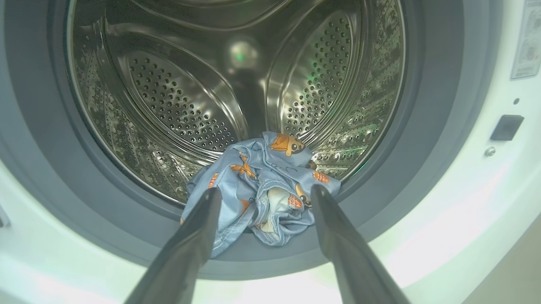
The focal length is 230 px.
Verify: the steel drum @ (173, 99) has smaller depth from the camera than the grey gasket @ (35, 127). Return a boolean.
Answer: False
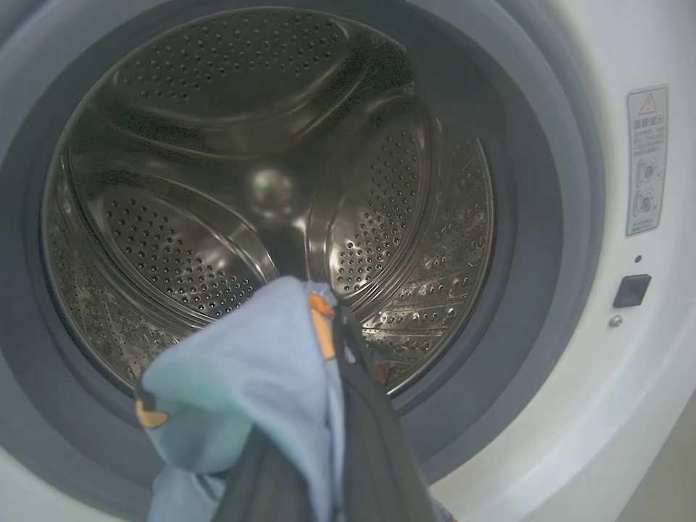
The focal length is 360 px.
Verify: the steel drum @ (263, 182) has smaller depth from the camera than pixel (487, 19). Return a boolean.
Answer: False
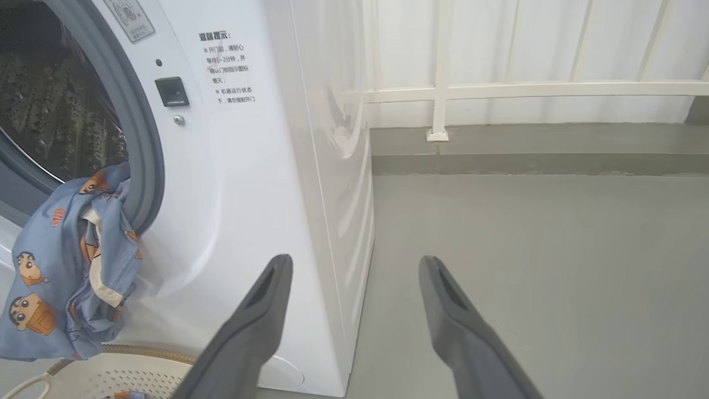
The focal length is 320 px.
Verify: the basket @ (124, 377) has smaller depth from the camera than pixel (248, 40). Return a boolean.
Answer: False
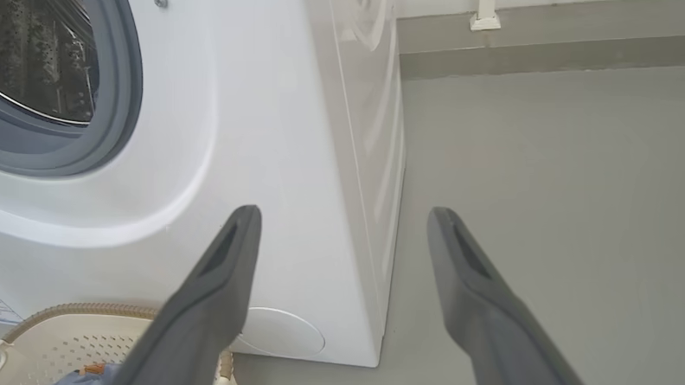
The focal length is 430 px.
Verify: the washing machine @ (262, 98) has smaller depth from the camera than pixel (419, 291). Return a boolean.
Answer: True
